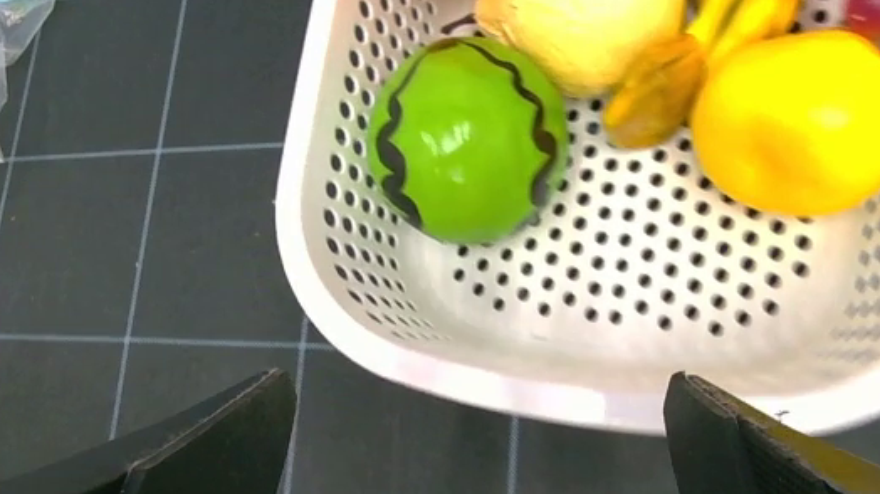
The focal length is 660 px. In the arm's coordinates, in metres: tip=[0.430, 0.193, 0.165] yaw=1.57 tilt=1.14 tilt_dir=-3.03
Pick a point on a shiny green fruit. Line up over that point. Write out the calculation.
Shiny green fruit: at (469, 126)
Going straight down, the gripper lands at: (527, 420)
Gap right in the picture ~ -0.020 m
Gap up in the picture ~ 0.104 m
Picture right, in the arm's axes = (cos(yaw), sin(yaw)) = (cos(1.57), sin(1.57)) = (0.001, 1.000)
Picture up, in the arm's axes = (-sin(yaw), cos(yaw)) = (-1.000, 0.001)
Move = gap right * picture right + gap up * picture up = -0.020 * (0.001, 1.000) + 0.104 * (-1.000, 0.001) = (-0.104, -0.020) m
Goal = tip + move = (0.430, 0.193) + (-0.104, -0.020) = (0.326, 0.173) m
Distance to move = sqrt((-0.104)**2 + (-0.020)**2) = 0.106 m
Lined up before the move (within 0.02 m)? 0.106 >= 0.02, so no
